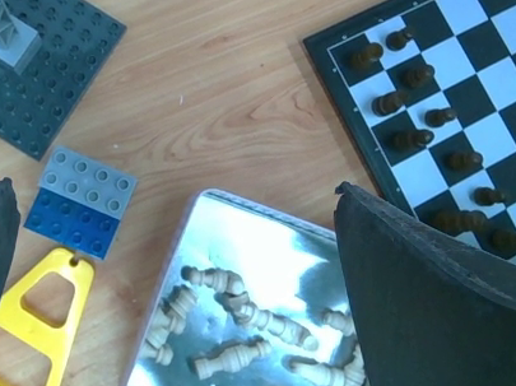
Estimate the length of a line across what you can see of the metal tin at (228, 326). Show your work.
Physical span: about 15.6 cm
Endpoints: (151, 302), (344, 363)
Span in pixels = sqrt((344 - 151)^2 + (363 - 302)^2) = 202 px
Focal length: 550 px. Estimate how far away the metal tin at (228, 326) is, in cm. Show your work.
Distance from the camera = focal length * physical span / span in pixels = 550 * 15.6 / 202 = 42.5 cm
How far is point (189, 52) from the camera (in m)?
0.454
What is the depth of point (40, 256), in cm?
41.7
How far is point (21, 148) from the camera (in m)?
0.420
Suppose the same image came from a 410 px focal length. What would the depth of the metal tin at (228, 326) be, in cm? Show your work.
Distance from the camera = focal length * physical span / span in pixels = 410 * 15.6 / 202 = 31.7 cm
